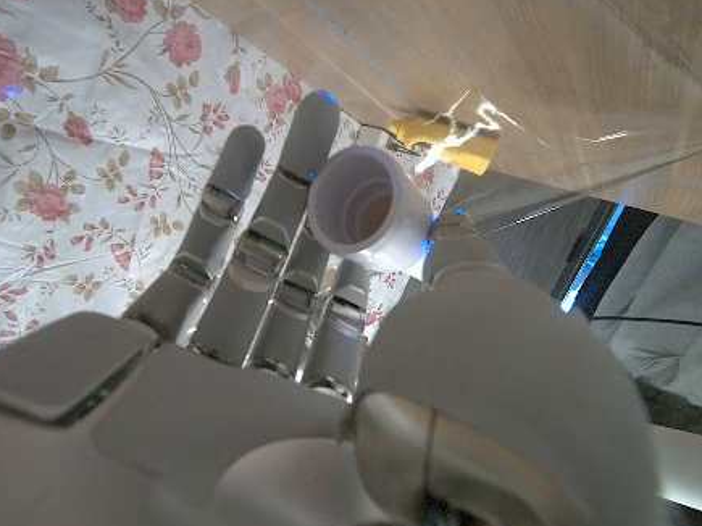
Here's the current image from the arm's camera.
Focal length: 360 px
- the spot at (18, 191) z-depth (cm): 48.7
- distance the spot at (501, 39) to the spot at (614, 194) (cm): 50.6
- nearer item, the spot at (523, 18) vs the spot at (34, 228): spot at (523, 18)
- est. distance the spot at (23, 4) to the spot at (18, 191) (cm): 23.4
- straight-line distance the spot at (430, 54) to the spot at (34, 228) (cm): 63.0
- the spot at (23, 4) distance from viewpoint (cm): 43.6
- estimated depth of the spot at (430, 54) (cm): 46.0
